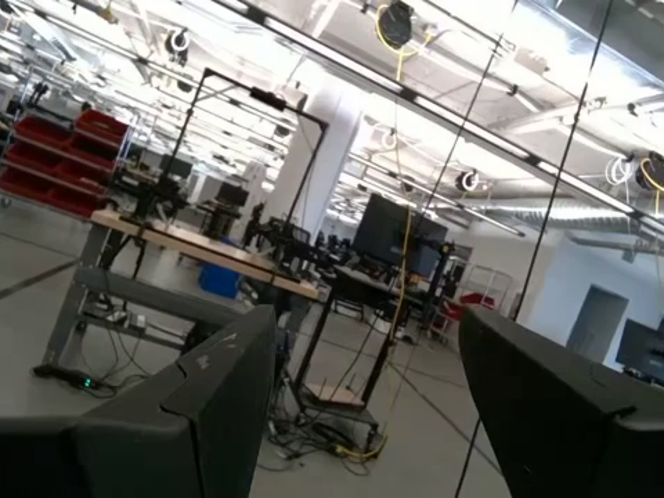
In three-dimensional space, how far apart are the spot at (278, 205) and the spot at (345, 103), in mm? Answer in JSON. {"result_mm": 1247}
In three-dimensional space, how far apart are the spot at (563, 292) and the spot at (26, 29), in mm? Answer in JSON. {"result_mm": 6689}
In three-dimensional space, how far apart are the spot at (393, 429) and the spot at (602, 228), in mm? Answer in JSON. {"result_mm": 3645}
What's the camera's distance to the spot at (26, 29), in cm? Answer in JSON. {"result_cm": 479.0}
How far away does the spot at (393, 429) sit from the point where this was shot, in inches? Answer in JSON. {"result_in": 125.1}
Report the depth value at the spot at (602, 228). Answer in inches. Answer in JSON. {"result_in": 202.8}
